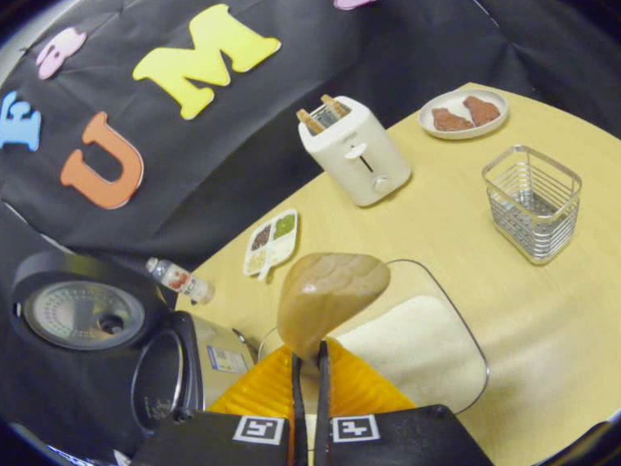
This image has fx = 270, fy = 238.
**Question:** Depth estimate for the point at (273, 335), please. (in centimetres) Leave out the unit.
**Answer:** 42.7

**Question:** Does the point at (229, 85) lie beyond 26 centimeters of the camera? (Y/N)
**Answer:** Y.

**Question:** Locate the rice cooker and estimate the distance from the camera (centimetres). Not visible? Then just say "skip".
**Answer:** (206, 361), 25.9 centimeters

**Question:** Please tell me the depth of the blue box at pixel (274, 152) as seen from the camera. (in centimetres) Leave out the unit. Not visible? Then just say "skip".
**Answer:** skip

